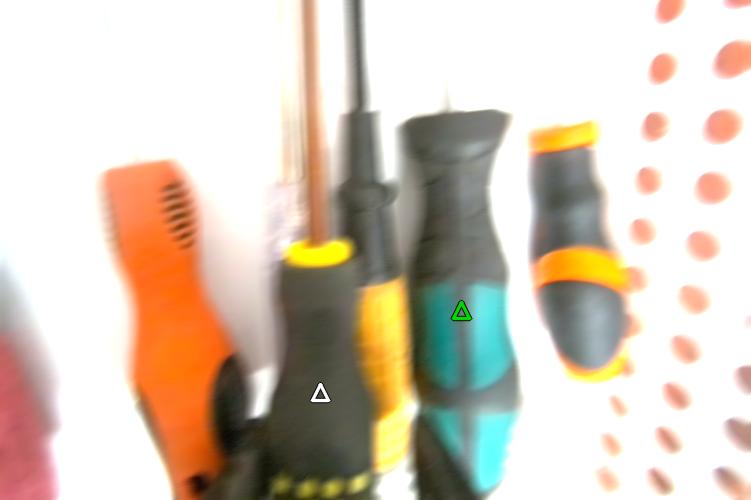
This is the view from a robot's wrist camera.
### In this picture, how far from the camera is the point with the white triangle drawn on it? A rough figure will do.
3 inches

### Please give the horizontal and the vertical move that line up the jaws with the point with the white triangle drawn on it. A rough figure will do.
left 0 inches, up 1 inch

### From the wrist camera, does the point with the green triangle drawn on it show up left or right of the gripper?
right

